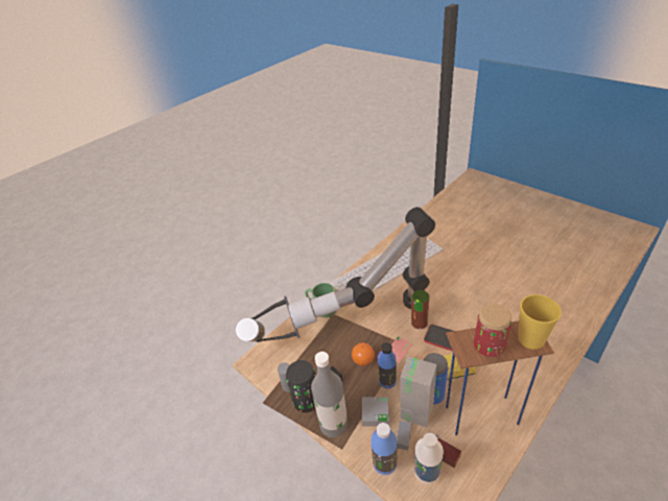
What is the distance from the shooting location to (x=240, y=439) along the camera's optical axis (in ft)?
6.947

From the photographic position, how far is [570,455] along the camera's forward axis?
6.314 ft

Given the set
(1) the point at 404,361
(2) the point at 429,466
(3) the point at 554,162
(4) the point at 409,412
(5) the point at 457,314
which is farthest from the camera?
(3) the point at 554,162

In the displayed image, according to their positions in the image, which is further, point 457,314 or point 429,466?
point 457,314

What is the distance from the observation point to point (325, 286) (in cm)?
152.0

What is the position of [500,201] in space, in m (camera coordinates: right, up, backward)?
(0.710, 0.207, -1.917)

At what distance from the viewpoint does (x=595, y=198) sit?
1.807m

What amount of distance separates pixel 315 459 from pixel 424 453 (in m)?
1.147

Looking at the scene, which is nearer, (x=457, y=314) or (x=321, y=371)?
(x=321, y=371)

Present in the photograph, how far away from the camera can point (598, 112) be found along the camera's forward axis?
1629mm

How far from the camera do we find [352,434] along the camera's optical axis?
47.11 inches

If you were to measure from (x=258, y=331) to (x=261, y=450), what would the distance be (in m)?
1.084

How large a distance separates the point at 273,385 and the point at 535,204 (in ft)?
4.283

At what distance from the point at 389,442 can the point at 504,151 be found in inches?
56.14

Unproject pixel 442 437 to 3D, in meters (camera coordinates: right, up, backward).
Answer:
(0.281, -0.486, -1.168)

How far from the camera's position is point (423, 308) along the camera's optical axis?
4.501 feet

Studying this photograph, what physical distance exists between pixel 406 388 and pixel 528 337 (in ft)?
1.060

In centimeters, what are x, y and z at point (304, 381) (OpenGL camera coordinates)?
(-7.7, -33.9, -116.3)

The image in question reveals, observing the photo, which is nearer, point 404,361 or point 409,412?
point 409,412

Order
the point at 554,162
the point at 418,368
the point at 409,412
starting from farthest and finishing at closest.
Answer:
the point at 554,162, the point at 409,412, the point at 418,368

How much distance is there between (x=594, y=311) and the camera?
1.430 metres

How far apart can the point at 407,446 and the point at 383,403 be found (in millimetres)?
128

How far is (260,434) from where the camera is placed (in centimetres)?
212.8
